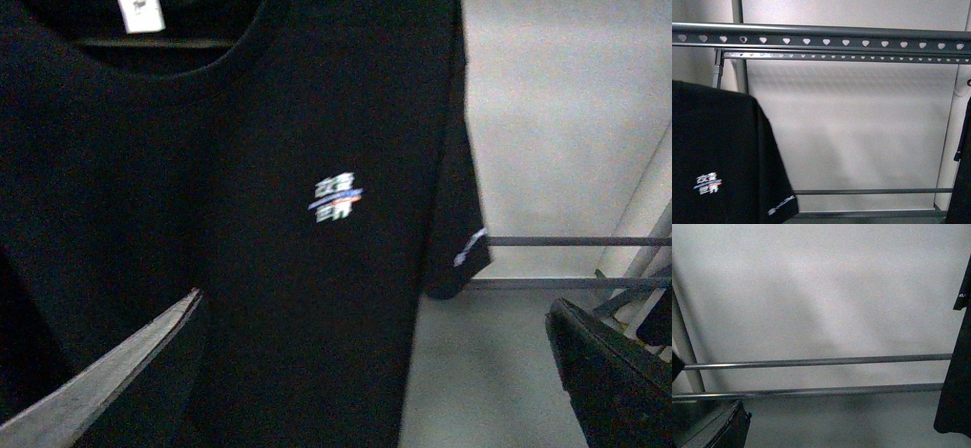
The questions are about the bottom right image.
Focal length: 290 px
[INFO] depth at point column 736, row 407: 9.4 cm
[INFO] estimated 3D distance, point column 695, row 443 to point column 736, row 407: 2.0 cm
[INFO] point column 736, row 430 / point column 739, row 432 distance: 0.5 cm
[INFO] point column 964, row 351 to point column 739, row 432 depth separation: 66.2 cm
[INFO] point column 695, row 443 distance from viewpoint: 7.6 cm
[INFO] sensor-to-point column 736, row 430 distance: 9.0 cm
